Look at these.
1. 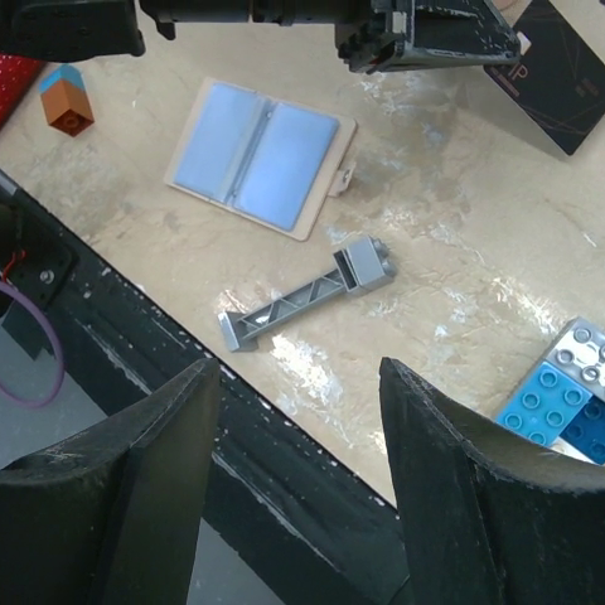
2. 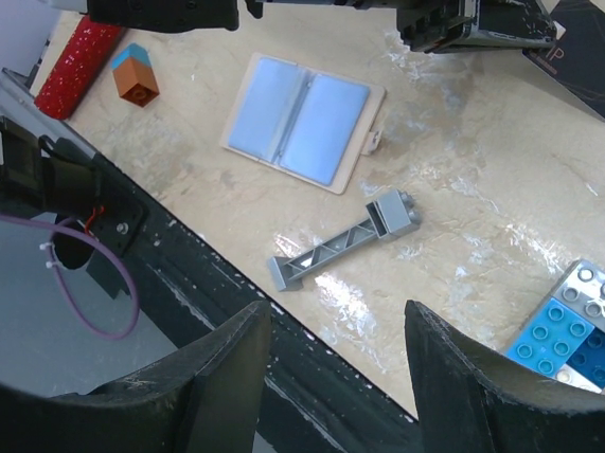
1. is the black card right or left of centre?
right
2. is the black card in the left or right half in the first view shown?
right
